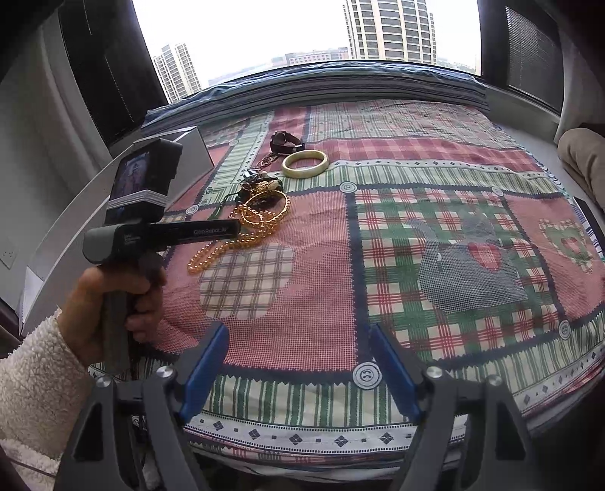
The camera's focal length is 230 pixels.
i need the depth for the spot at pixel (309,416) 5.7 in
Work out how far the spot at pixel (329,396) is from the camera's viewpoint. 6.1 in
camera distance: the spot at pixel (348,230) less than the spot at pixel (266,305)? No
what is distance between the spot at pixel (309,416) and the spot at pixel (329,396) 0.9 in
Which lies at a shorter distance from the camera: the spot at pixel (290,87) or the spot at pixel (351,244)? The spot at pixel (351,244)
